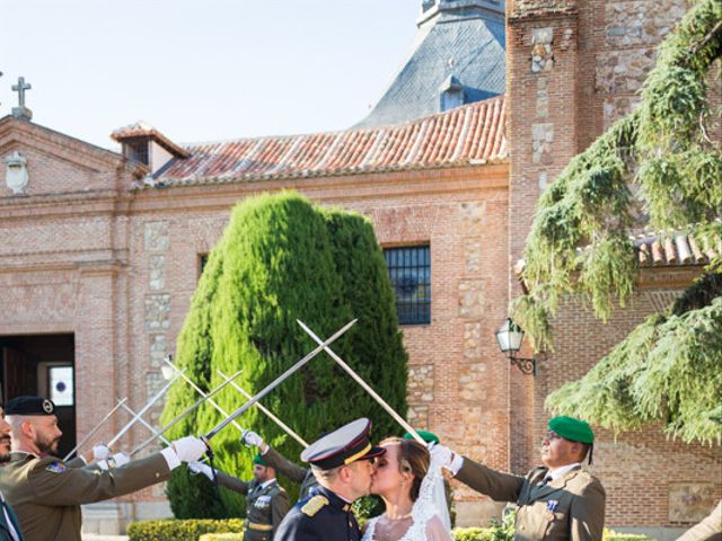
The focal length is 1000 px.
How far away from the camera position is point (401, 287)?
19.1 meters

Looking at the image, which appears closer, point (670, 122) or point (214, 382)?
point (670, 122)

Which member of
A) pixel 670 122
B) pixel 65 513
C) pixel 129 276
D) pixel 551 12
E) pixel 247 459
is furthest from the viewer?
pixel 129 276

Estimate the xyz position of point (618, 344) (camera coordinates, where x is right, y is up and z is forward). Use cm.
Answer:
(340, -98, 1320)

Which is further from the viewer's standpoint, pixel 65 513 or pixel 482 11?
pixel 482 11

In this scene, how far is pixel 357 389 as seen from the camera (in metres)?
14.7

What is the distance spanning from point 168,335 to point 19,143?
5244mm

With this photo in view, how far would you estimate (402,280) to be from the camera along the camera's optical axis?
19.2 m

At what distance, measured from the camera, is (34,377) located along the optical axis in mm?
23984

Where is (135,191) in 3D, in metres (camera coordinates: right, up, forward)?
(-4.57, 1.61, 20.30)

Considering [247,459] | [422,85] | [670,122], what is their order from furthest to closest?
[422,85]
[247,459]
[670,122]

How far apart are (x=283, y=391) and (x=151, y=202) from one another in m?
7.74

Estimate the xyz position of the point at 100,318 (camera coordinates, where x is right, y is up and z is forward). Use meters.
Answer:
(-5.27, -0.97, 20.25)

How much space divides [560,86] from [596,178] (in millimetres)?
7016

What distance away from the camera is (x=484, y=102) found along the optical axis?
21.5m

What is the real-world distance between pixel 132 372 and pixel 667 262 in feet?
36.3

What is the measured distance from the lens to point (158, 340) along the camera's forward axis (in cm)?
2006

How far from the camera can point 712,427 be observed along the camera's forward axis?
33.7ft

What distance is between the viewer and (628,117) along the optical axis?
10273 mm

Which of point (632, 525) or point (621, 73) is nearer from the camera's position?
point (632, 525)

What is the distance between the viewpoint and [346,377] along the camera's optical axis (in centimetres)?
1461

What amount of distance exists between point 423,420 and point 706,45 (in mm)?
10293

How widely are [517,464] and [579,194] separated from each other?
7582mm
